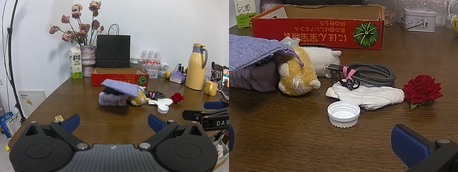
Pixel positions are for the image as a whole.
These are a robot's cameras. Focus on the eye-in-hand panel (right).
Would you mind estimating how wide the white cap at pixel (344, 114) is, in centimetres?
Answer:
About 4.1 centimetres.
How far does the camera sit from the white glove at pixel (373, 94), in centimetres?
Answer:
About 33.7 centimetres.
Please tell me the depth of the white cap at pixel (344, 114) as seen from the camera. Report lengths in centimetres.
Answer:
About 29.5 centimetres.
